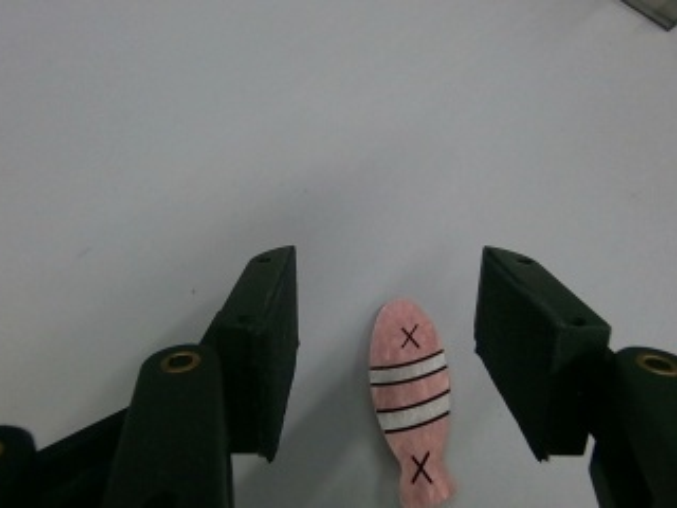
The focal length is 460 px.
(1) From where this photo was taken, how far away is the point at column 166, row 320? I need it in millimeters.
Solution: Close to 144 millimeters.
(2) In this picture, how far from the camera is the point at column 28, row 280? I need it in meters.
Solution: 0.148 meters, roughly.
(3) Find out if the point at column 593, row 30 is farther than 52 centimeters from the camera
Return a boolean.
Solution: false
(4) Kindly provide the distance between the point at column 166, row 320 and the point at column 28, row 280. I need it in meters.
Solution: About 0.047 meters, straight-line.
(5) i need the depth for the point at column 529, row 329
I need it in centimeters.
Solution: Depth: 7.8 centimeters.
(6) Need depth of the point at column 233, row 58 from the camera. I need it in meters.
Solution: That's 0.197 meters.
